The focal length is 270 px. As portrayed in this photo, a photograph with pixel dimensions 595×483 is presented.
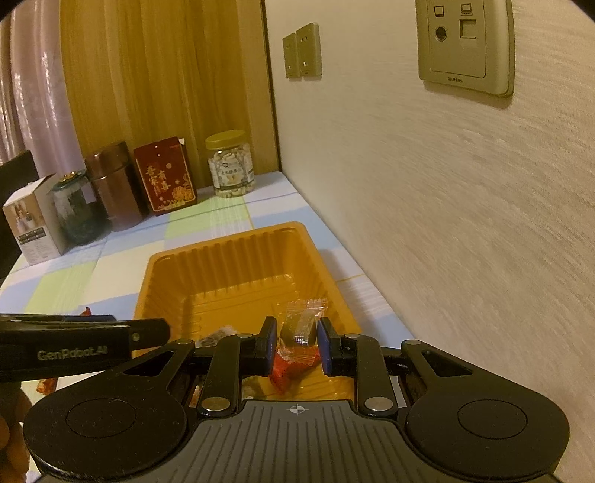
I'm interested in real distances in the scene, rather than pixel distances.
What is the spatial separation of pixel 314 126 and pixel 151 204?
1.306ft

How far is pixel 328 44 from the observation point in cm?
28.3

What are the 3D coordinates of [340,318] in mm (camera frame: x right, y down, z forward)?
(39, 53, 237)

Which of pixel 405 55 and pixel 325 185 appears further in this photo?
pixel 325 185

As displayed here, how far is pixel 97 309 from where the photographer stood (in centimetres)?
36.4

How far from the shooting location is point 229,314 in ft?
1.11

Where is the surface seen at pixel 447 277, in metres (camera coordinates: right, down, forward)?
(0.130, 0.017, 0.214)

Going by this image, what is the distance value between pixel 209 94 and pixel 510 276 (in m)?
0.67

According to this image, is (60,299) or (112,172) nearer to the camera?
(60,299)

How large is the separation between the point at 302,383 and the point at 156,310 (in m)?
0.18

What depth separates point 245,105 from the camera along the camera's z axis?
59.4cm

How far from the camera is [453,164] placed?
0.17m

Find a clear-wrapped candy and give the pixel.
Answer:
(299, 327)

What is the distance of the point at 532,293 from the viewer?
127 mm

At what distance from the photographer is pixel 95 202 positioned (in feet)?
1.76

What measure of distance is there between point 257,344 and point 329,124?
0.35 meters

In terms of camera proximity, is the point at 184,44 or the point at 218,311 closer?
the point at 218,311

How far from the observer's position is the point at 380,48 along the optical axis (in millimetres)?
197
